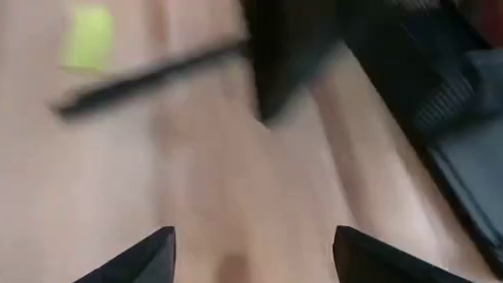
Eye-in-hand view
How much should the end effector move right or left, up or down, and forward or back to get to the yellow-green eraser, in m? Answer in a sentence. My fingers reach the yellow-green eraser once I move 0.094 meters left, 0.069 meters up and 0.119 meters forward.
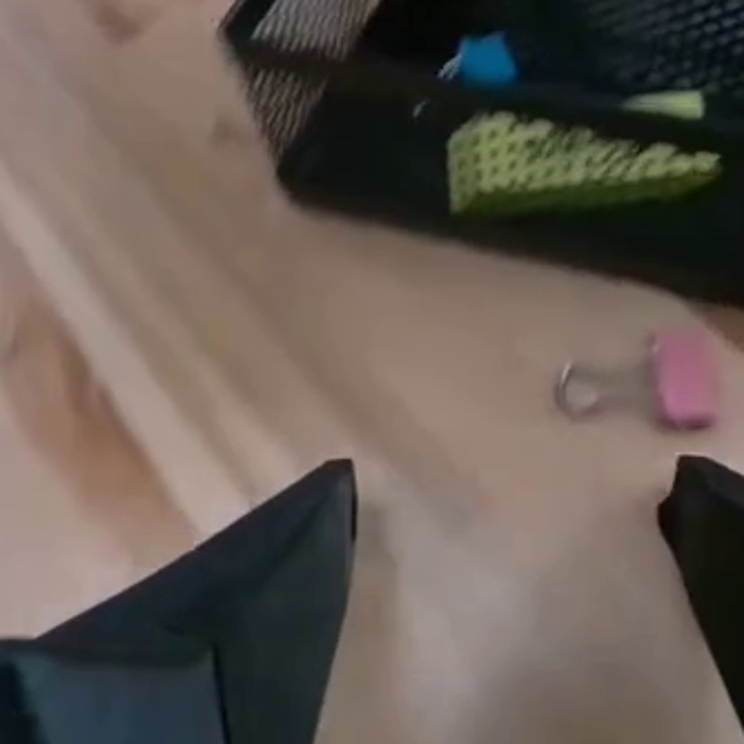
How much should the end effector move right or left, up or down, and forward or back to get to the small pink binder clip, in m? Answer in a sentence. My fingers reach the small pink binder clip once I move 0.027 meters right, 0.009 meters up and 0.018 meters forward.
